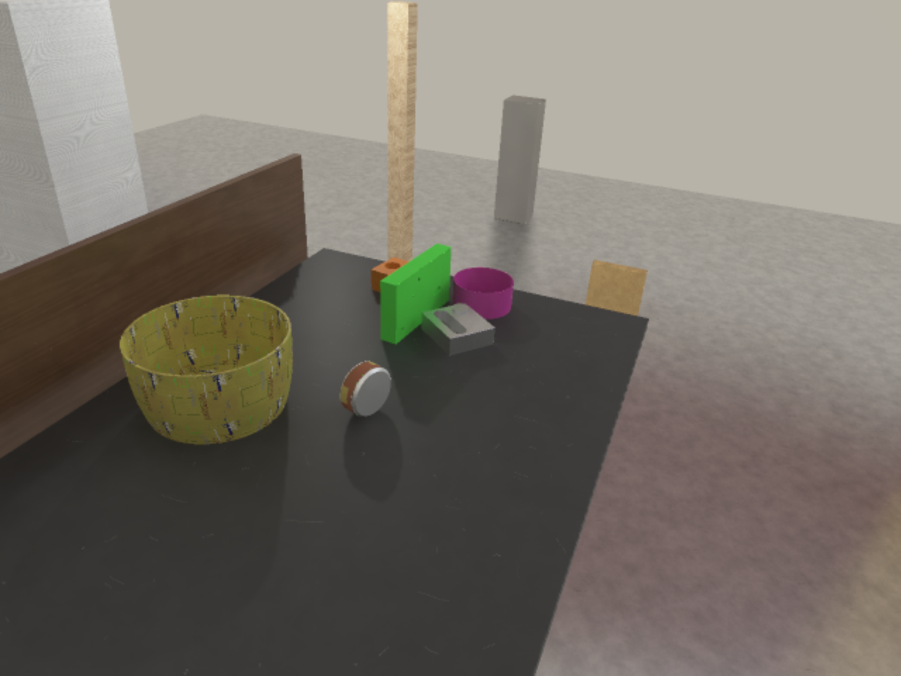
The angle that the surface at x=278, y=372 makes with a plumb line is 3°.
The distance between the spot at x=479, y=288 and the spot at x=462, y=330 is 22.4 centimeters.
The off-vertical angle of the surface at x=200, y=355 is 13°.
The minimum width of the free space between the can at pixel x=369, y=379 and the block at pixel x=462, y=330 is 18.1 centimeters.
